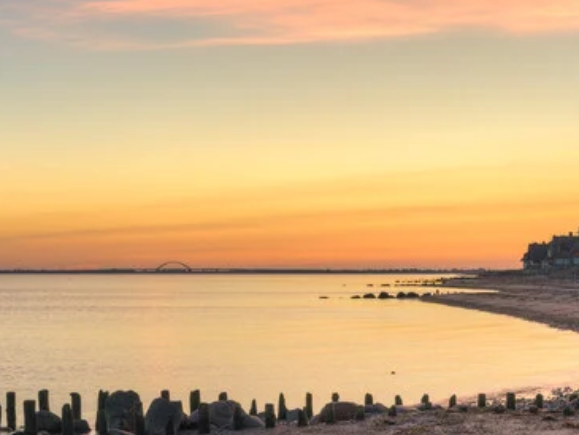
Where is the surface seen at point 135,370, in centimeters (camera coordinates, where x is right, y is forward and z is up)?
(-739, 5356, -732)

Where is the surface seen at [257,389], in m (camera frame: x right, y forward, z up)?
(-1.18, 42.73, -6.62)

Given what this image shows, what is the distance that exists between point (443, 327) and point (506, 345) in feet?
65.7

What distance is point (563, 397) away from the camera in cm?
2902

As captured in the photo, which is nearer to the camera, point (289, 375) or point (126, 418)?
point (126, 418)

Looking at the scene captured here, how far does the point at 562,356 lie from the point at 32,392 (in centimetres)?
2229

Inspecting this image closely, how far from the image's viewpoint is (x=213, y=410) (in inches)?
1157

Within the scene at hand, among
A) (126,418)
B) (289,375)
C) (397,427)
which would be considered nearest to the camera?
(397,427)

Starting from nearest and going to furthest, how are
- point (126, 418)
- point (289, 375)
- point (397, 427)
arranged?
point (397, 427), point (126, 418), point (289, 375)

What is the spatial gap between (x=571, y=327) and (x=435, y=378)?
2432 centimetres

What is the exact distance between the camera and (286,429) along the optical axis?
91.6 ft

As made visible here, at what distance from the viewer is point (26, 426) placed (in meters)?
30.8

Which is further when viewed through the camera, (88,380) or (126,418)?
(88,380)

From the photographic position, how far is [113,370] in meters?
53.8

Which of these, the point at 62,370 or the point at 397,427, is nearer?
the point at 397,427

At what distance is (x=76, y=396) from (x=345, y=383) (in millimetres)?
14617

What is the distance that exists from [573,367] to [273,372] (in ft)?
46.9

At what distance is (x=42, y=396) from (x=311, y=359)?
2471 cm

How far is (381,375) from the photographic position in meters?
45.3

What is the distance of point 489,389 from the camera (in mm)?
36621

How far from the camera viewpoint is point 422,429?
909 inches

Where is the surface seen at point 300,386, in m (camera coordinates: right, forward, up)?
(0.49, 42.74, -6.52)

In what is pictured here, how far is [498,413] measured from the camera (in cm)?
2552
